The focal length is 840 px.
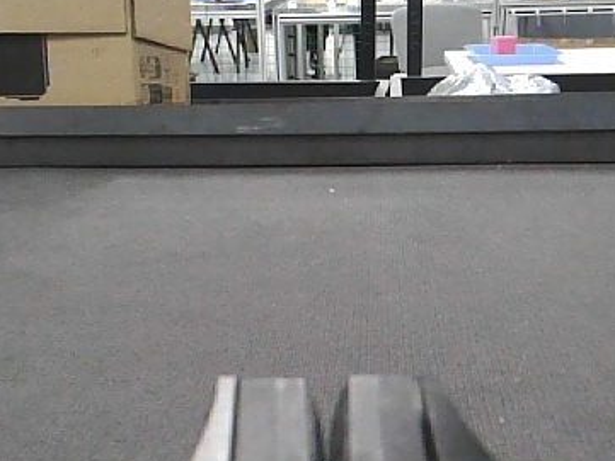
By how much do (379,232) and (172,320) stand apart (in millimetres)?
240

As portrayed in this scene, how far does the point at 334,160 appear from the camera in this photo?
1.003m

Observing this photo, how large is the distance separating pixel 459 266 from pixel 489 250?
4.6 centimetres

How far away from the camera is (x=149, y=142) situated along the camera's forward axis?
1.020 meters

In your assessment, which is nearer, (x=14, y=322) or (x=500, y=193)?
(x=14, y=322)

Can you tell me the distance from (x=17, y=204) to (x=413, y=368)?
1.764 ft

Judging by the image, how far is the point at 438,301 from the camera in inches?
23.65

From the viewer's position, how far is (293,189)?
0.909 m

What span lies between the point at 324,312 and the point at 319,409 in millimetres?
132

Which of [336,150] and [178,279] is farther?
[336,150]

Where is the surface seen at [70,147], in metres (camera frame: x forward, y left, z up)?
(1.032, 0.288, 0.102)

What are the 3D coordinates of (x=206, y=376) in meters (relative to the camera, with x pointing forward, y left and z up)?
(0.510, 0.060, -0.088)

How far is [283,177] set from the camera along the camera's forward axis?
95.8 cm

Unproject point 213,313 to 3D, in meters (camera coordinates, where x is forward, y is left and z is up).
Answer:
(0.598, 0.066, -0.059)

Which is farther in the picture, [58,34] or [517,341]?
[58,34]

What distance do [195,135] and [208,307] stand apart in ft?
1.437

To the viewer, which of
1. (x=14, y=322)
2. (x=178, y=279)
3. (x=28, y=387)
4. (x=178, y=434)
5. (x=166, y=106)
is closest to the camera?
(x=178, y=434)

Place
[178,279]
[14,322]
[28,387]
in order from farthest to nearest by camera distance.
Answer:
[178,279]
[14,322]
[28,387]

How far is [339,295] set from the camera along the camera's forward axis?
0.622 meters

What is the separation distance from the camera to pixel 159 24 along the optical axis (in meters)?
1.094

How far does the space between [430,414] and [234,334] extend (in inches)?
18.38

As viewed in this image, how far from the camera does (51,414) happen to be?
475 mm

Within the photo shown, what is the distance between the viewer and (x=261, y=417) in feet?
0.343
